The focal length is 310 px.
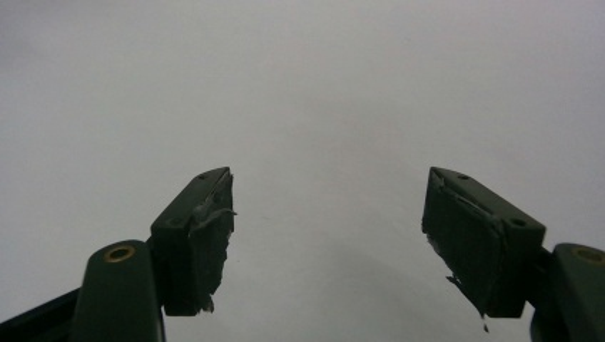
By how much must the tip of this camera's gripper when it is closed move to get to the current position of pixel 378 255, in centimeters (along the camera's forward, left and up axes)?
(4.0, -2.9, -3.5)

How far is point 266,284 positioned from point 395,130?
0.114 metres

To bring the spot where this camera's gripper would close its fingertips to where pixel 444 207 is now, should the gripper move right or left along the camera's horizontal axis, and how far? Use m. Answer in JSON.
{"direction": "right", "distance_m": 0.032}

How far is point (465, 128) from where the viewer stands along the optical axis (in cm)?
18.1

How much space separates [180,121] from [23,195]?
0.343 feet

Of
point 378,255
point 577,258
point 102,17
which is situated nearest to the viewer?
point 577,258

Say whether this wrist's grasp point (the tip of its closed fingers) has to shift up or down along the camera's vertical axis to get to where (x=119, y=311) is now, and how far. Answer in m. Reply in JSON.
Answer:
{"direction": "down", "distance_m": 0.018}

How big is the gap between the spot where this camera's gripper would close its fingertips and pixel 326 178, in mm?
63

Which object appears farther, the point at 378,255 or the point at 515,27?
the point at 515,27

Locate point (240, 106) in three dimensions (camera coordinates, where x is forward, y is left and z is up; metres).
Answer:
(0.207, 0.041, 0.043)

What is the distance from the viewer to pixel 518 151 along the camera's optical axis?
0.171m

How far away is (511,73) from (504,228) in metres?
0.174

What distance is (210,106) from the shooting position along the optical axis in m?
0.210

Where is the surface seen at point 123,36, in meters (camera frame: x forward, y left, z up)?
(0.259, 0.150, 0.113)

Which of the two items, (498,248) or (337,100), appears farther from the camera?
(337,100)

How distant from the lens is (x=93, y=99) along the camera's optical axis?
0.226 meters

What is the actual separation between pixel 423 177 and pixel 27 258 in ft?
0.728

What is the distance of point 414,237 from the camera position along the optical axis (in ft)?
0.509

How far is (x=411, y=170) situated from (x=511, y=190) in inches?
2.01

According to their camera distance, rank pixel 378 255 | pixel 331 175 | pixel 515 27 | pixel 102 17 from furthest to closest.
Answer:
pixel 102 17, pixel 515 27, pixel 331 175, pixel 378 255

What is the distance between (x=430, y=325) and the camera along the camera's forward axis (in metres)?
0.137

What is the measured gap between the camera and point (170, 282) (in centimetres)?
7.0

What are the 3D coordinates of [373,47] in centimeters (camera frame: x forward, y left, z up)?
(21.9, -5.0, 8.7)

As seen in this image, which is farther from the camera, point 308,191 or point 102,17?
point 102,17

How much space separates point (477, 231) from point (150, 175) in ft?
0.578

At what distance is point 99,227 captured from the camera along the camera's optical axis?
6.87 inches

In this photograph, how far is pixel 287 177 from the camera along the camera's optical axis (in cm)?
17.8
